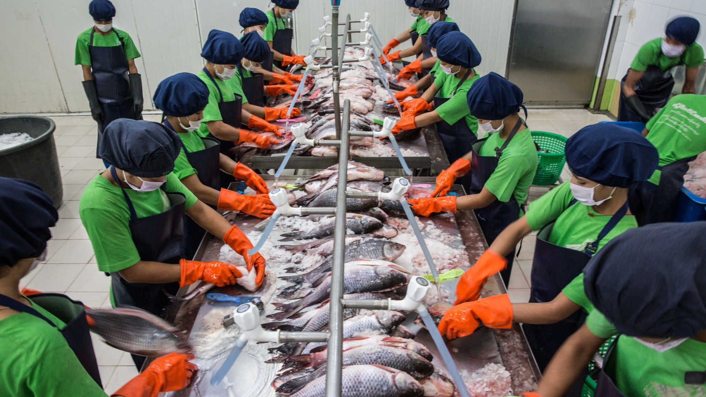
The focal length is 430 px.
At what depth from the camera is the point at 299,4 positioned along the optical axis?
7.10m

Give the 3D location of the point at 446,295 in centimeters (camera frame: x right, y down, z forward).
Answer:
(49, 51, 222)

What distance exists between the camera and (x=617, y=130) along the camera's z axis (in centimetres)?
178

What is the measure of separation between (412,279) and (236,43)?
2.71 meters

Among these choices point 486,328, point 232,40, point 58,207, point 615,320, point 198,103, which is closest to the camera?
point 615,320

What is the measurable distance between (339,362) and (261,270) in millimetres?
1224

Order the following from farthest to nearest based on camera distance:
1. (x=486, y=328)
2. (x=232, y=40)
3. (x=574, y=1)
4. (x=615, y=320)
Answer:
1. (x=574, y=1)
2. (x=232, y=40)
3. (x=486, y=328)
4. (x=615, y=320)

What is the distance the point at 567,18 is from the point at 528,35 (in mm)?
608

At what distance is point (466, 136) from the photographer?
12.2ft

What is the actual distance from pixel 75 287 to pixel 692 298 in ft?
14.6

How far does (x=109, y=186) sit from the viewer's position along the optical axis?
6.60 ft

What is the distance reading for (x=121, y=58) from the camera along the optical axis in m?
5.21

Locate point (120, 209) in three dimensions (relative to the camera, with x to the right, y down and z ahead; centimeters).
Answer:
(-110, 5, 202)

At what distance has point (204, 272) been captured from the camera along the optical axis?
7.46ft

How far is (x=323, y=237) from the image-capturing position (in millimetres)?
2623

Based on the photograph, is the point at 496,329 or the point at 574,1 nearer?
the point at 496,329

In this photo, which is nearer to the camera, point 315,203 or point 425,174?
point 315,203

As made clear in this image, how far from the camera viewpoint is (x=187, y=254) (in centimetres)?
297

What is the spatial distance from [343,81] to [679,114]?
10.1ft

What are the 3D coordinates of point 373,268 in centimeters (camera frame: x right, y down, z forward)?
(10, 34, 209)

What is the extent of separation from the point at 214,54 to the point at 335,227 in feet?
7.40

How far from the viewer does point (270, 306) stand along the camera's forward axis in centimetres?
217

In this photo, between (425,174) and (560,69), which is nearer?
(425,174)
